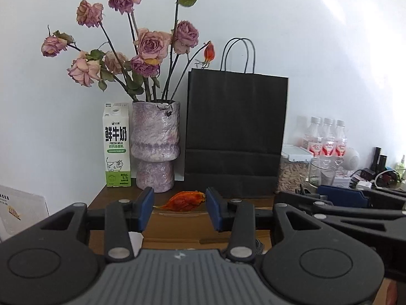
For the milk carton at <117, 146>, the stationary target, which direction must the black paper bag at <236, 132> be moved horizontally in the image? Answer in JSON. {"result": "left"}
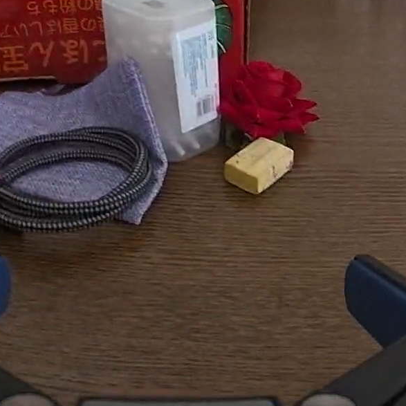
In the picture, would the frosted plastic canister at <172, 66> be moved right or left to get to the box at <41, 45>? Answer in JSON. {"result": "left"}
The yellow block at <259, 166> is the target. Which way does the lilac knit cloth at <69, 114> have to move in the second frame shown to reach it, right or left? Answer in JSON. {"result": "right"}
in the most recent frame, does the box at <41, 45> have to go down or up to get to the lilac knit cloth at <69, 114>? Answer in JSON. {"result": "down"}
